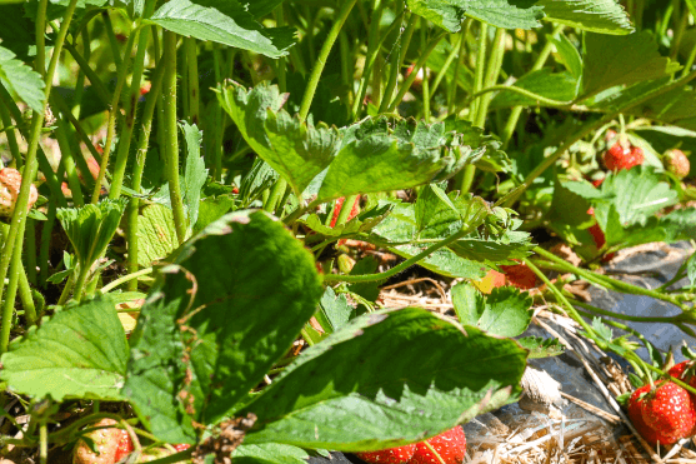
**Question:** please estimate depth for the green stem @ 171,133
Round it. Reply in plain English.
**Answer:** Roughly 0.44 m.

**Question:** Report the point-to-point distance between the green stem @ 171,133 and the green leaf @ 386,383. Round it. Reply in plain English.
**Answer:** 0.15 m

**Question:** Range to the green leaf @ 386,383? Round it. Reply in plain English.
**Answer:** Somewhere near 0.36 m.

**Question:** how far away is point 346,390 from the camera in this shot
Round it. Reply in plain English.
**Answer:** 0.36 m.

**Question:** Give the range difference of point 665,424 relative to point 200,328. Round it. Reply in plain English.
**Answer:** Roughly 0.24 m.

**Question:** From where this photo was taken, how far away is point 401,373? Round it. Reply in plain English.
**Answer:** Point 401,373 sits about 0.36 m away.

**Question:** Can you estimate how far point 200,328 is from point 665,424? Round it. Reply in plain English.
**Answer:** Roughly 0.30 m in a straight line.

